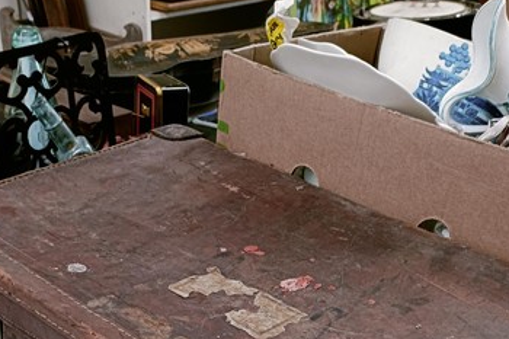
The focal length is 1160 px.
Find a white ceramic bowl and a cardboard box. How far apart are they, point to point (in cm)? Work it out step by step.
White ceramic bowl: at (348, 77), depth ~ 111.3 cm
Cardboard box: at (429, 172), depth ~ 104.5 cm
Offset across the image ~ 12.2 cm
Depth offset = 111.3 - 104.5 = 6.8 cm
Distance = sqrt(offset across the image**2 + depth offset**2) = sqrt(12.2**2 + 6.8**2) = 14.0 cm
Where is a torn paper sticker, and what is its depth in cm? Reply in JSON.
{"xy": [243, 319], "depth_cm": 93.7}
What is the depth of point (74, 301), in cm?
94.5
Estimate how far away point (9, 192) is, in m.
1.093
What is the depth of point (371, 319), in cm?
94.9
